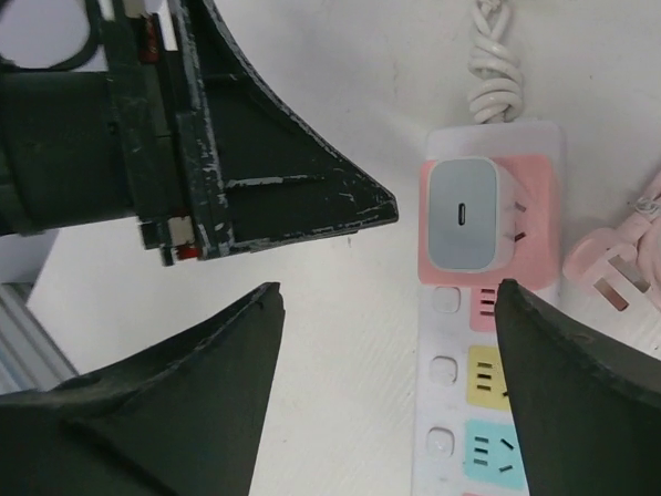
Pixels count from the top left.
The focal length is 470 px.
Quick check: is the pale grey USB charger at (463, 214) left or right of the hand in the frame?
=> right
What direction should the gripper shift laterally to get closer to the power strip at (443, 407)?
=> right
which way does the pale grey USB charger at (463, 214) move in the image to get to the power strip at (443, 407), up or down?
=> down
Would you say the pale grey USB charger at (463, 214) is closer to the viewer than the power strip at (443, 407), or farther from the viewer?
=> closer
